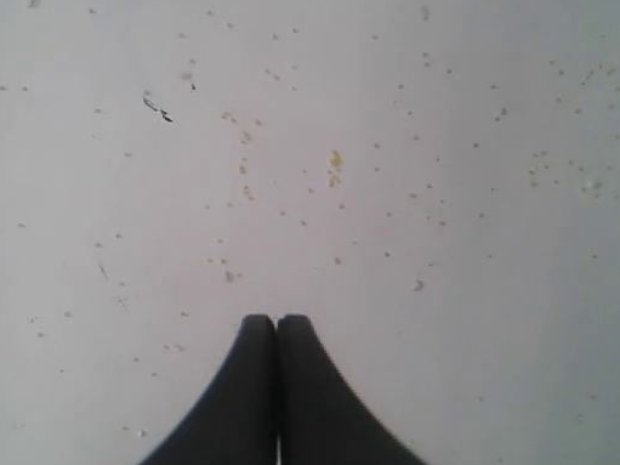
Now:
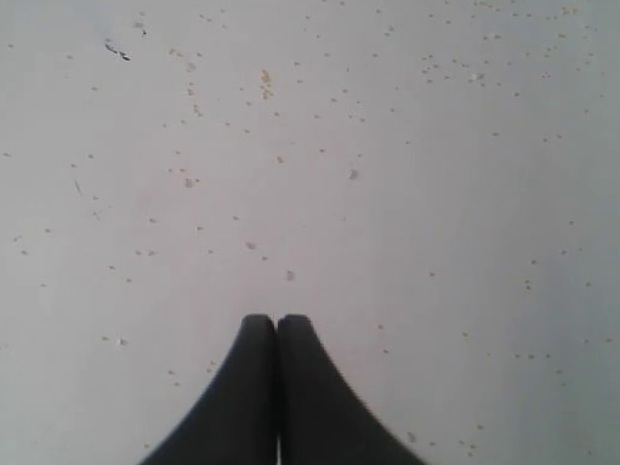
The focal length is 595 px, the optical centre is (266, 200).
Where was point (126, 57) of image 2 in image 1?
[168, 118]
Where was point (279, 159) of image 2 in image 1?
[336, 260]
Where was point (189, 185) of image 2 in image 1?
[230, 279]
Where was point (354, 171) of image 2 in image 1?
[421, 282]
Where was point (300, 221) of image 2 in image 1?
[348, 331]
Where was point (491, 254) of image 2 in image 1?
[551, 387]
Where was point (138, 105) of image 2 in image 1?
[179, 179]
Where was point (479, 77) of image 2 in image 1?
[596, 186]
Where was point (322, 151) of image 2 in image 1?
[387, 255]
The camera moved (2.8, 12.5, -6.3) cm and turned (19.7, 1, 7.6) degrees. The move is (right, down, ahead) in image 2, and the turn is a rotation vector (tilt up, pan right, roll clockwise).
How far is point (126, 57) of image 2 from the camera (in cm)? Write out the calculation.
In image 1: (168, 118)
Lens distortion: small
Without the rotation = (168, 118) rotated by (-19.7, -1, -7.6) degrees = (159, 339)
Disparity in y = 339 - 57 = 282 px
Pixels from centre = 339 - 200 = 139 px
Depth = (focal length · move down - pixels from centre · move ahead) / disparity = (595 · 12.5 - 139 · (-6.3)) / 282 = (7437.5 - (-875.7)) / 282 = 8313.2 / 282 = 29.5 cm
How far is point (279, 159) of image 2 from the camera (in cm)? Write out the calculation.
In image 1: (336, 260)
Lens distortion: small
Without the rotation = (336, 260) rotated by (-19.7, -1, -7.6) degrees = (354, 472)
Disparity in y = 472 - 159 = 313 px
Pixels from centre = 472 - 200 = 272 px
Depth = (focal length · move down - pixels from centre · move ahead) / disparity = (595 · 12.5 - 272 · (-6.3)) / 313 = (7437.5 - (-1713.6)) / 313 = 9151.1 / 313 = 29.2 cm
